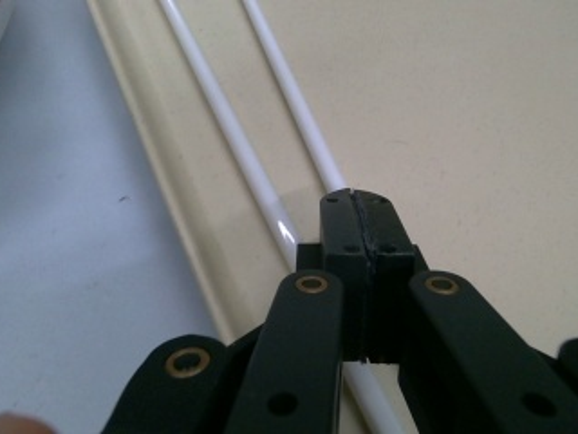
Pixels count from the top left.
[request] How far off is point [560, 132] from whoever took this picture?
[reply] Roughly 0.144 m.
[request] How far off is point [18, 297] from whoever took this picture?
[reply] Roughly 0.103 m.
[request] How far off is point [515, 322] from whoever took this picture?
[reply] Roughly 0.114 m.
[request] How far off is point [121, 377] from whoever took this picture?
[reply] Roughly 0.099 m.
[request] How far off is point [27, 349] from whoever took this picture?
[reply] Roughly 0.099 m.
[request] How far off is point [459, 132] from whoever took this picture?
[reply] Roughly 0.137 m.
